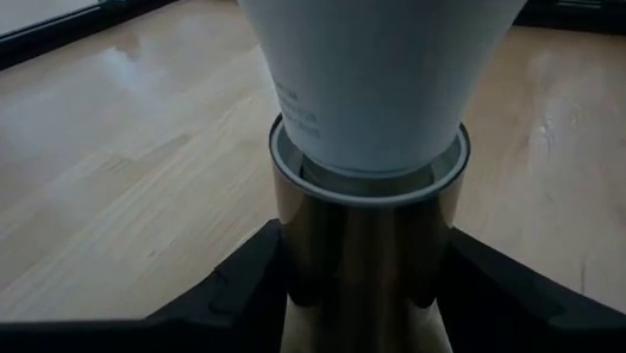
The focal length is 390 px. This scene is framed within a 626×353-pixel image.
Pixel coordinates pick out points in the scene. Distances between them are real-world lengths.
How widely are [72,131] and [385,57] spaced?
0.237m

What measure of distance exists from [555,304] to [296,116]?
0.171 feet

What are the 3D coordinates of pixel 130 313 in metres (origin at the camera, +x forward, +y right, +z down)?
(0.133, -0.062, 0.047)

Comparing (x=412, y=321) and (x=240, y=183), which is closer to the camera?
(x=412, y=321)

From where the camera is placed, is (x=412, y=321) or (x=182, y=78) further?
(x=182, y=78)

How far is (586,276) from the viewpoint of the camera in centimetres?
13.5

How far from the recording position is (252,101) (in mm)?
246

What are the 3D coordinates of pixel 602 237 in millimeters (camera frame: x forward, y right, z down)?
(147, 114, 24)

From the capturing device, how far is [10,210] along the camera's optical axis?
17.8cm

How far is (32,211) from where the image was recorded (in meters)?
0.177

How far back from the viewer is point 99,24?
376 mm

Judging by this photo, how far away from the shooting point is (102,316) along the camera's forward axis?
0.436 ft

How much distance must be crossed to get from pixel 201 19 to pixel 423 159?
0.382 meters

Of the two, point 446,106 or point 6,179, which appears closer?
point 446,106

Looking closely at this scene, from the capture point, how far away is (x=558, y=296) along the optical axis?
6.4cm

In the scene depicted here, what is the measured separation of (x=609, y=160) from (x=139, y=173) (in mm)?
233

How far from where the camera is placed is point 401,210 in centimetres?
6.7

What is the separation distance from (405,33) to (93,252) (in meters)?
0.155

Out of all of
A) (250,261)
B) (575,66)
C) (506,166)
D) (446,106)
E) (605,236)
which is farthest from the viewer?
(575,66)

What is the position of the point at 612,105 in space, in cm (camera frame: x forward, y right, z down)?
(22.2, 17.9, -4.2)

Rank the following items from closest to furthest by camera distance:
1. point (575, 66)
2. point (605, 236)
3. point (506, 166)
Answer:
point (605, 236) → point (506, 166) → point (575, 66)

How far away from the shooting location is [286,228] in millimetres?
85

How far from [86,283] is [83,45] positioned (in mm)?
283
